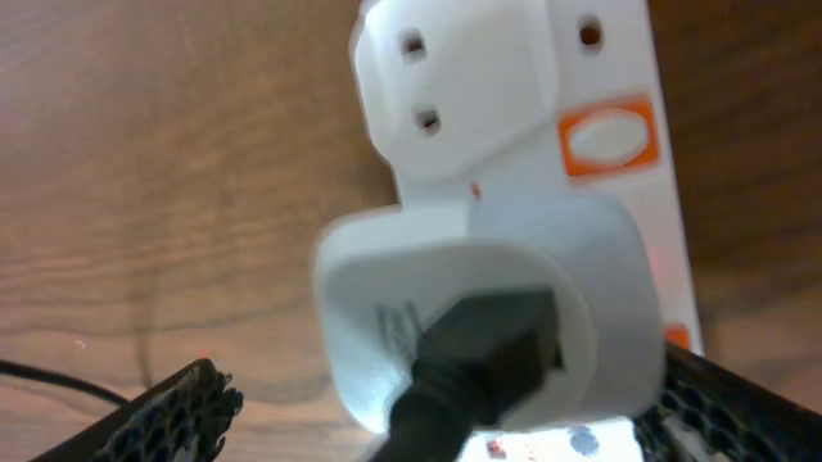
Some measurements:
Quick check: fingertips to the plug at <455, 59>, along the approach axis, how far? Counting only the direction the gripper points, the plug at <455, 59> is ahead of the jaw tips by 3.3 centimeters.
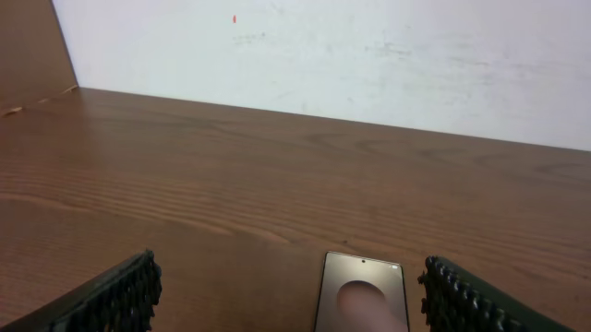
Quick check: fingertips to the phone, along the approach axis, how far? Counting only the direction the gripper points, the phone is ahead of the jaw tips by 11.9 centimeters.
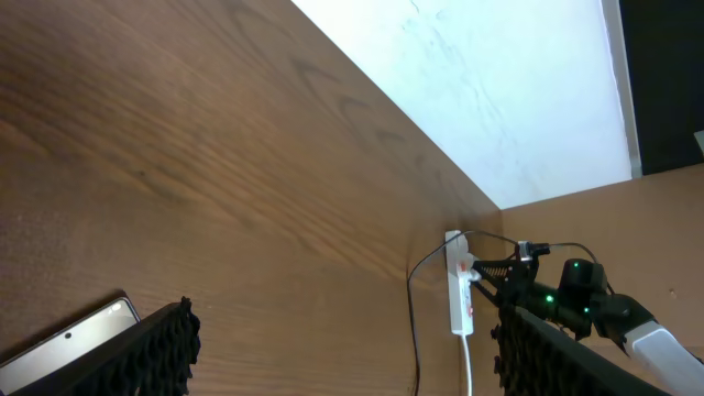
Quick check: fingertips to the phone, along the approach axis, how far? Counting only the direction the gripper points, the phone is ahead of the jaw tips by 9.7 centimeters.
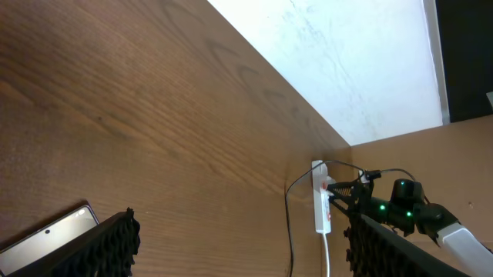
Quick check: fingertips to the phone, along the approach axis, how far? Counting only the direction the gripper points, the phone is ahead of the jaw tips by 7.8 centimeters.
